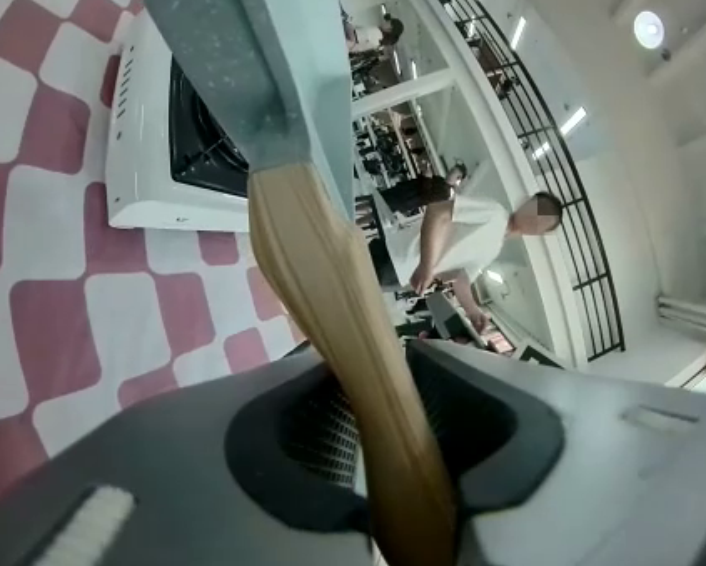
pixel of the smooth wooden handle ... (339,318)
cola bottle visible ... No.
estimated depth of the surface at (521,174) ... 2.8 m.
